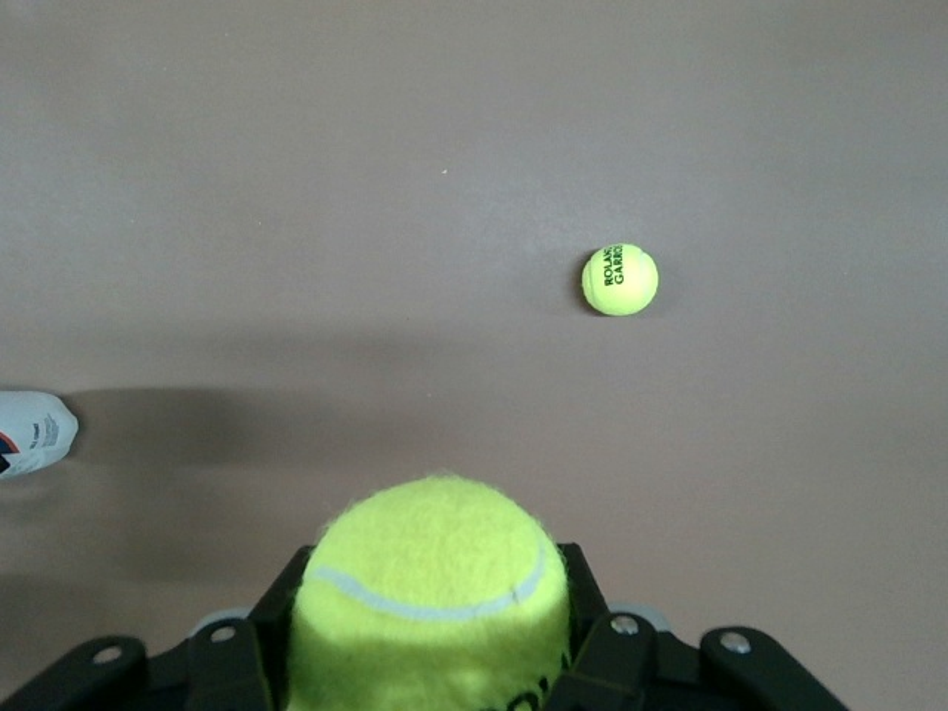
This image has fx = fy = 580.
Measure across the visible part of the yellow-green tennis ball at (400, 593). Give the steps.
Actual size ≈ 5.8 cm
Edges: (296, 593), (568, 593)
Size in the image = 568 − 296 = 272 px
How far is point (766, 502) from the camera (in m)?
0.606
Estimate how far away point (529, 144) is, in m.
0.548
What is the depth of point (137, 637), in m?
0.603
